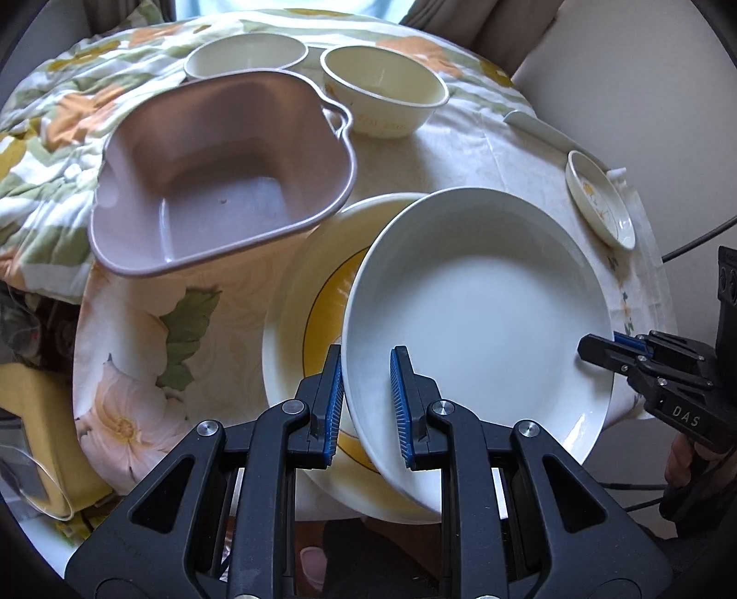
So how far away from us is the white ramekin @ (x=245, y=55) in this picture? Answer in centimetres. It's roughly 19.3 centimetres from the lens.
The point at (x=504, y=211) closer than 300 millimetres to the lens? yes
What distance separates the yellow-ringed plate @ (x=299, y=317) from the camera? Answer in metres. Approximately 0.144 metres.
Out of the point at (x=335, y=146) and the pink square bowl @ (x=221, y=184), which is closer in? The point at (x=335, y=146) sits closer.
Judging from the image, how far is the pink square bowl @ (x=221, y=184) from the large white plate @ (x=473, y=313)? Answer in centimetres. About 18.7 centimetres apart.
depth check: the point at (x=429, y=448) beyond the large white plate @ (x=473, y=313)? no
